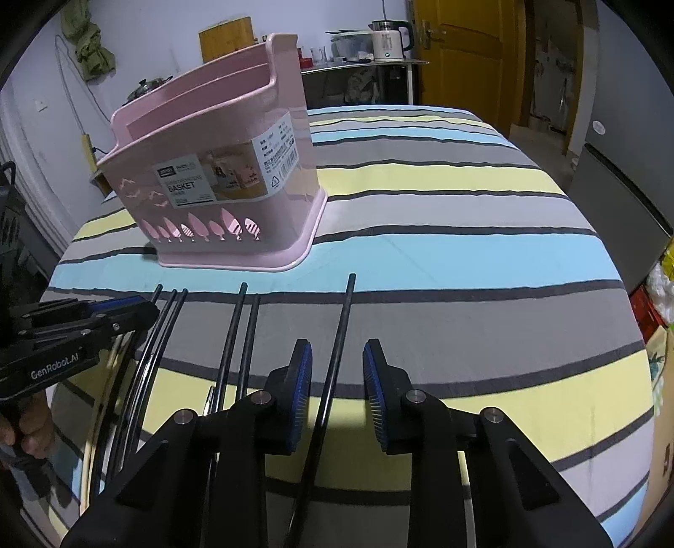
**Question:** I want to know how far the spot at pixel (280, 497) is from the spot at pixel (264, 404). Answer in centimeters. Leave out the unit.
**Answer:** 6.1

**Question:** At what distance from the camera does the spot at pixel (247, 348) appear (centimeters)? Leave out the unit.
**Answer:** 13.5

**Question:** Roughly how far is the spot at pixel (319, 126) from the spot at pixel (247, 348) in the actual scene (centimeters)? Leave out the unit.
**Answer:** 32.9

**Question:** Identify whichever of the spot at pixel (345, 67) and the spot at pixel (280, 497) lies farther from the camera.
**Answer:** spot at pixel (345, 67)

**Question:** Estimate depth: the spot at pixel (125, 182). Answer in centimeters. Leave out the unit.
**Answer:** 12.3

